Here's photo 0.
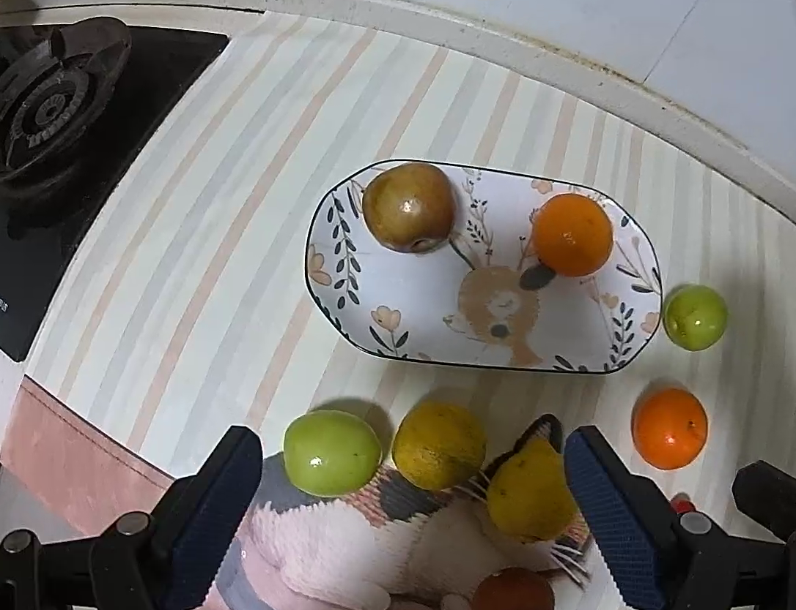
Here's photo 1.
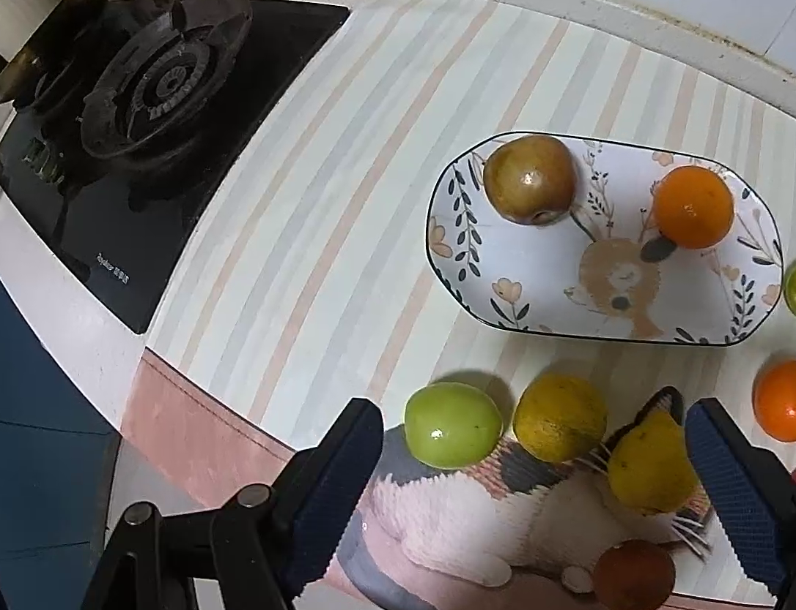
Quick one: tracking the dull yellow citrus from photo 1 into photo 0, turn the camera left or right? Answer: left
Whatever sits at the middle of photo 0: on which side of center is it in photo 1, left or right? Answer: right
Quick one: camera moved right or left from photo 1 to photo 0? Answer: right
